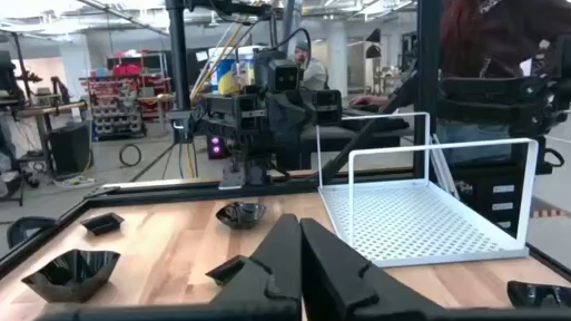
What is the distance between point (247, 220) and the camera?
1.748ft

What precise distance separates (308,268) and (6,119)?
14.409 feet

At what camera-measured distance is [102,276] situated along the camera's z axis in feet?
1.34

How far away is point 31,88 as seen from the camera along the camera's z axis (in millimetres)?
4066

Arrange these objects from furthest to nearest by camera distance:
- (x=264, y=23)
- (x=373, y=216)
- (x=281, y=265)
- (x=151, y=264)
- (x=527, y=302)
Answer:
(x=264, y=23)
(x=373, y=216)
(x=151, y=264)
(x=527, y=302)
(x=281, y=265)

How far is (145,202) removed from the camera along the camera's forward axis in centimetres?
64.3

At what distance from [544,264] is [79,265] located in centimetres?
55.6

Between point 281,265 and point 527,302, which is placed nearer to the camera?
point 281,265

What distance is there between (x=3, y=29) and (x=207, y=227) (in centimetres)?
491.2

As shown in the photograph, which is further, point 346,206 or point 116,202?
point 116,202

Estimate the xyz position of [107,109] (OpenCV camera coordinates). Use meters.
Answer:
(-2.142, -0.608, 4.236)

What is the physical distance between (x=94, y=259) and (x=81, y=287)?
2.13 inches

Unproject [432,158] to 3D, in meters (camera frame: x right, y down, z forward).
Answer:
(0.267, -0.003, 0.670)

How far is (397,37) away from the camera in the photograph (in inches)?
157.10

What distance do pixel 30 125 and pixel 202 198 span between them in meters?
3.87

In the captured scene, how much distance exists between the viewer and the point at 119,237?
52.0 centimetres

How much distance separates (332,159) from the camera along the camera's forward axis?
0.76 m

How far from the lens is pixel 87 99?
13.685 feet

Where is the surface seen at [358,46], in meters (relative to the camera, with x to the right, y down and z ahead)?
(0.764, -1.197, 3.846)

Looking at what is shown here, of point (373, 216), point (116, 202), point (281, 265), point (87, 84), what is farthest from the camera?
point (87, 84)

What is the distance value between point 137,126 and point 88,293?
4.32 meters

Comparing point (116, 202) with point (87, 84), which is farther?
point (87, 84)

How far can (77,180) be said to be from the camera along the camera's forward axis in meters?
3.42
